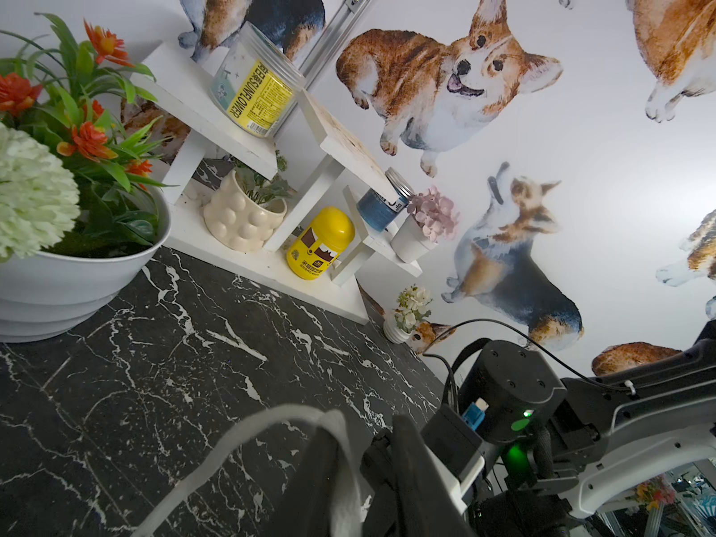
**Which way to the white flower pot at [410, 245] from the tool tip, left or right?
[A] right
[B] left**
[A] right

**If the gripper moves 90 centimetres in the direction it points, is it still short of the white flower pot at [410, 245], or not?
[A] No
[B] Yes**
[A] No

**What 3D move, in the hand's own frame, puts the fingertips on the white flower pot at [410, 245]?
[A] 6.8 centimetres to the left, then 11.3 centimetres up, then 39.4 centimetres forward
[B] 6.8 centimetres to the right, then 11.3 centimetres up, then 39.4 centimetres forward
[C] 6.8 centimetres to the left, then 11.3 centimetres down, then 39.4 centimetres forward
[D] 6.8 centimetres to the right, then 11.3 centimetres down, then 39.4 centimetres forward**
[D] 6.8 centimetres to the right, then 11.3 centimetres down, then 39.4 centimetres forward

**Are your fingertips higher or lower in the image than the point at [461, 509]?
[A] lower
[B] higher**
[B] higher

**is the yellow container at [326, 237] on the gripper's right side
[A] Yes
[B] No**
[B] No

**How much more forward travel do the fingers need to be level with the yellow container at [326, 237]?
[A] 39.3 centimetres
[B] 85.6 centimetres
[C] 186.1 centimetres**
[A] 39.3 centimetres

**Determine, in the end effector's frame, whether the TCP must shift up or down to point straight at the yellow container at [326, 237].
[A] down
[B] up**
[A] down

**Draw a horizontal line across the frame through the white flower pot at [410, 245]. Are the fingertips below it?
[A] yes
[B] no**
[A] yes

